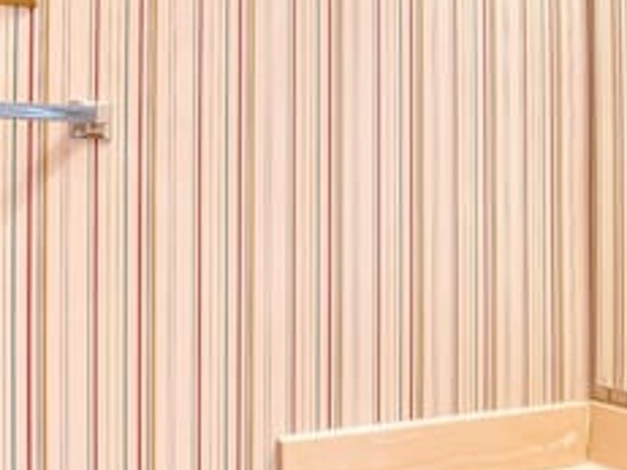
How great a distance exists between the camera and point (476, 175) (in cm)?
115

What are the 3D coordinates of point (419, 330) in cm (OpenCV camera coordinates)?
(15, 14, 112)

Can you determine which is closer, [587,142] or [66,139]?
[66,139]

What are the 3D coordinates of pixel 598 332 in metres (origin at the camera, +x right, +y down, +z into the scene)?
(0.47, 0.16, 1.26)

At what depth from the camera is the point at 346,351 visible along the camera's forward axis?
1.07 metres

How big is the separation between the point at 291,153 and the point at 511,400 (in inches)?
20.6

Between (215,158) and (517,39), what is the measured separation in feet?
1.74

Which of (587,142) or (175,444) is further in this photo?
(587,142)

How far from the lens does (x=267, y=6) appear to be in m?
1.02

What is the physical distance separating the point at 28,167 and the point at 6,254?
4.1 inches

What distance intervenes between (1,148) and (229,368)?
1.29 feet

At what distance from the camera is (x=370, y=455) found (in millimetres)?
1081

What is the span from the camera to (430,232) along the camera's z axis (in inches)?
44.0

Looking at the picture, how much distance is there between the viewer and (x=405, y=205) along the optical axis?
1104 mm

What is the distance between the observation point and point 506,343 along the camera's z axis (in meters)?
1.18

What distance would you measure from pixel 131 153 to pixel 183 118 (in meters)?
0.08

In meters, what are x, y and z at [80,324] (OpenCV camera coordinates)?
(-0.28, 0.11, 0.92)

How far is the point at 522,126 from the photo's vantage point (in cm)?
119

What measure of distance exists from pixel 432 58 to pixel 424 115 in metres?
0.09

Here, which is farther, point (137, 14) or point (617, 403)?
point (617, 403)

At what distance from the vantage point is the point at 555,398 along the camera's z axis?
1234mm
